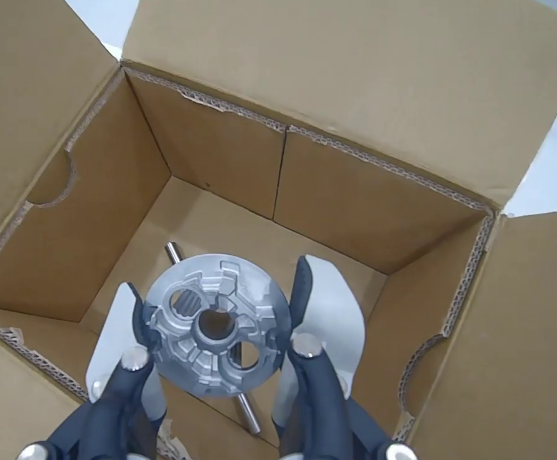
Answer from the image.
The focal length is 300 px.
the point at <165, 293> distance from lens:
11.0 centimeters
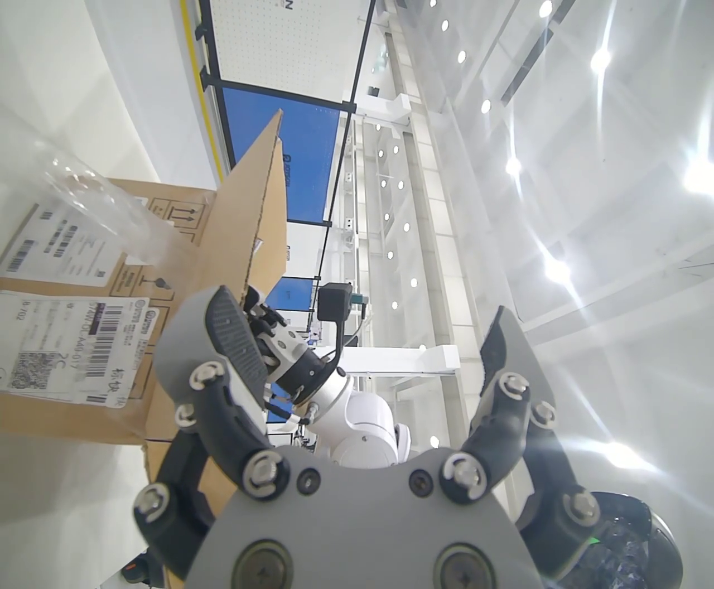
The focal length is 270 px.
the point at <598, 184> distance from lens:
354.8 centimeters
